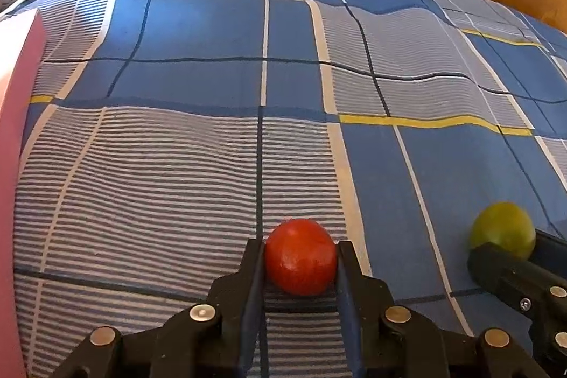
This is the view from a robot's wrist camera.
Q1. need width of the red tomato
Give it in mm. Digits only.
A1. 24

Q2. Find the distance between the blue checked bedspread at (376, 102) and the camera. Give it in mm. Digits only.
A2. 202

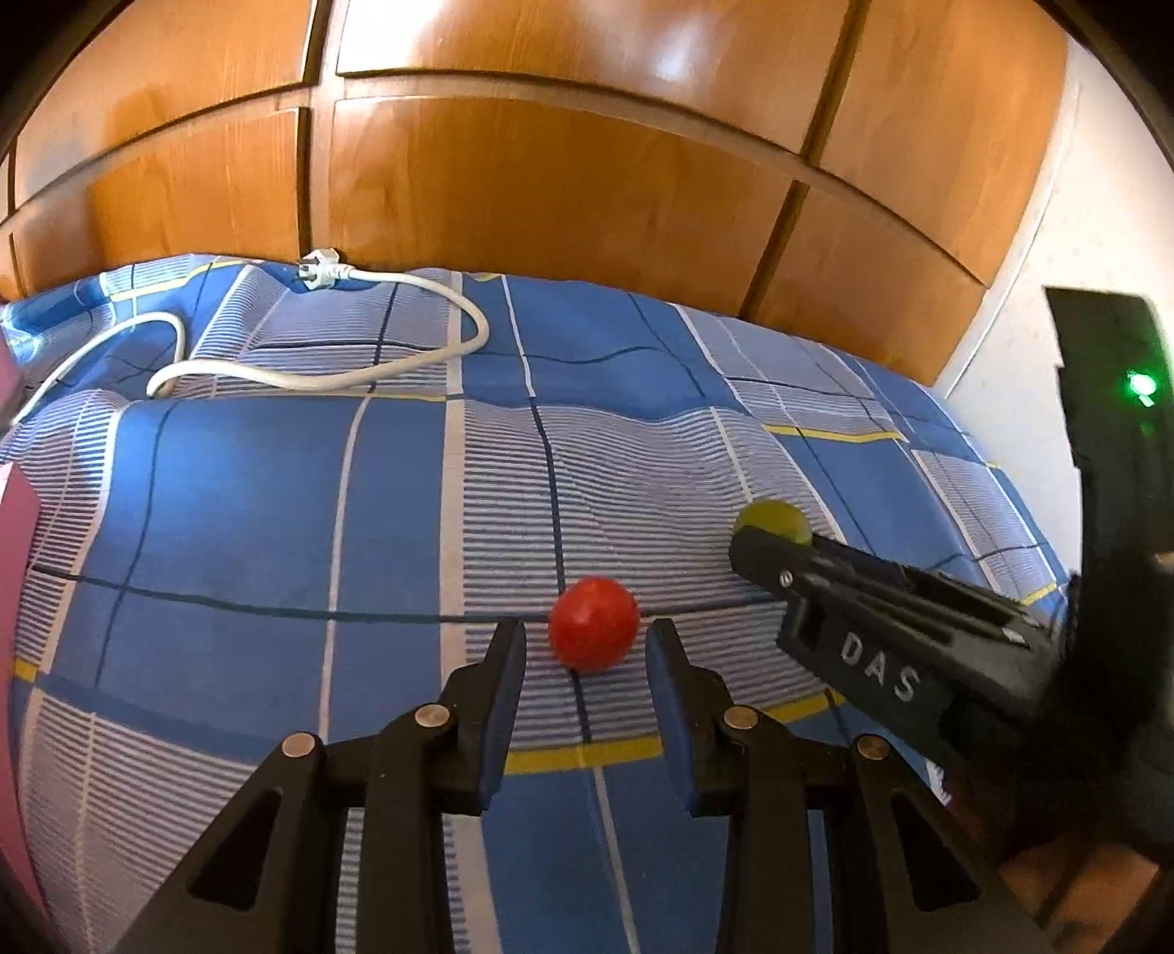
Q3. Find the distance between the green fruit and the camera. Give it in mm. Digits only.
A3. 161

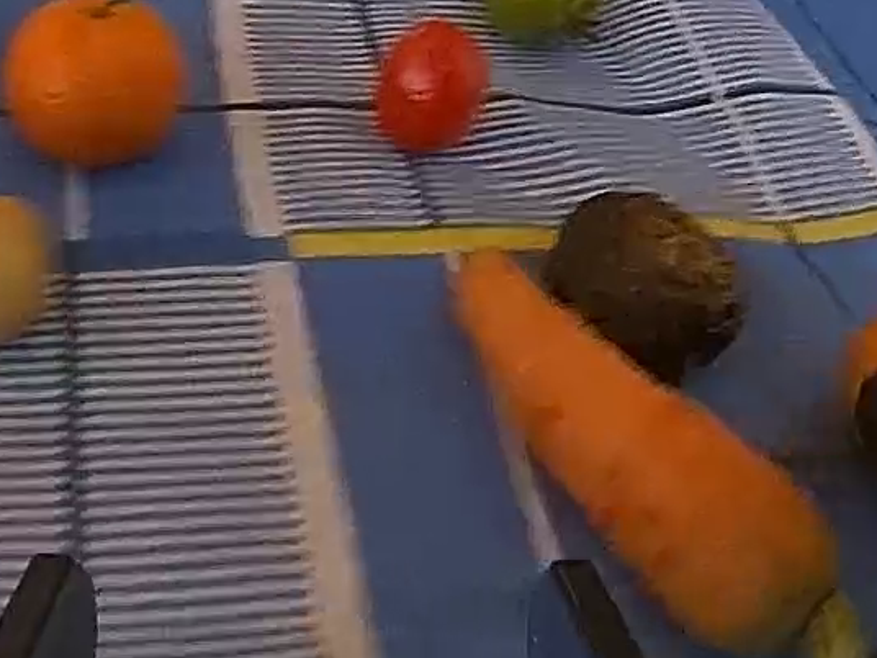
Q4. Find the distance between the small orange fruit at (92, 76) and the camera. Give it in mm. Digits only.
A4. 195

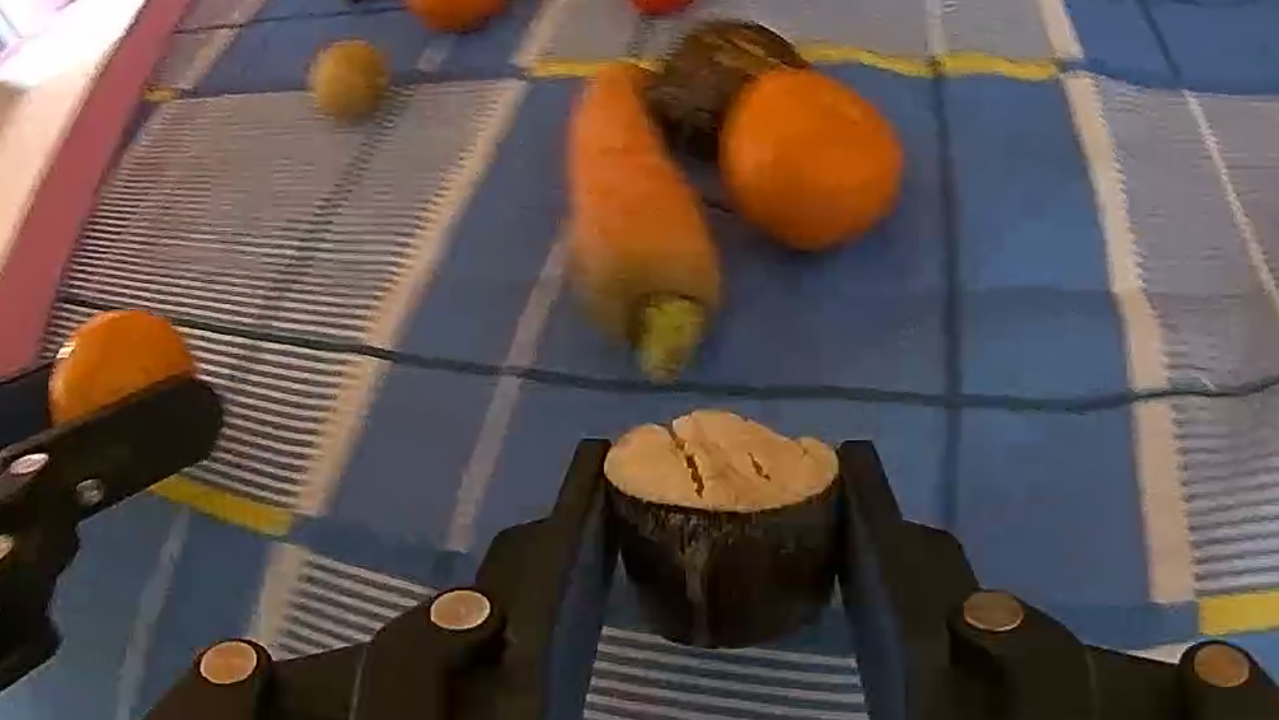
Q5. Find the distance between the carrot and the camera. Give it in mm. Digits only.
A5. 150

